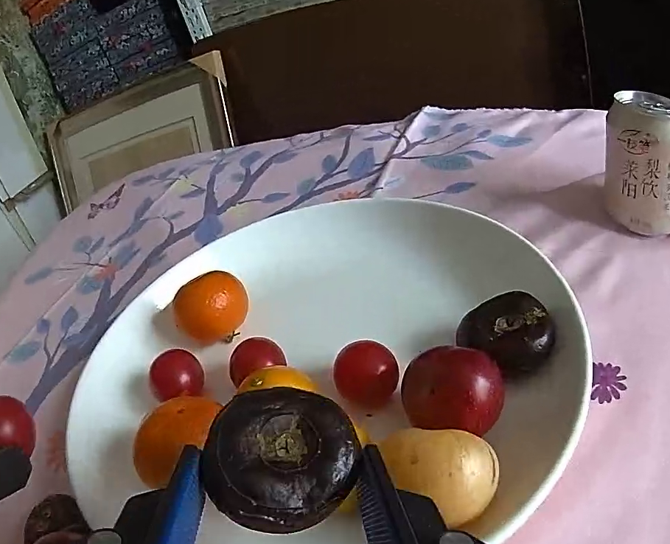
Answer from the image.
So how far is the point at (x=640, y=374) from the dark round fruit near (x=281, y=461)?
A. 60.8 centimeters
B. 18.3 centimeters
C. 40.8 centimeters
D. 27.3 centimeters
B
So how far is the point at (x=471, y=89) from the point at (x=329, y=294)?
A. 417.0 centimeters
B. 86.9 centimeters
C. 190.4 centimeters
B
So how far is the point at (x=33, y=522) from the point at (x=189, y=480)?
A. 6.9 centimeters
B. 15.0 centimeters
B
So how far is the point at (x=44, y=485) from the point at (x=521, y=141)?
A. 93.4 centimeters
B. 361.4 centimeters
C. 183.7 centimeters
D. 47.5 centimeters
D
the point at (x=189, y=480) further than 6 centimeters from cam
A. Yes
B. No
A
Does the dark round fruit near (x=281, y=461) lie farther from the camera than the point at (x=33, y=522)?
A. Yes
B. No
B
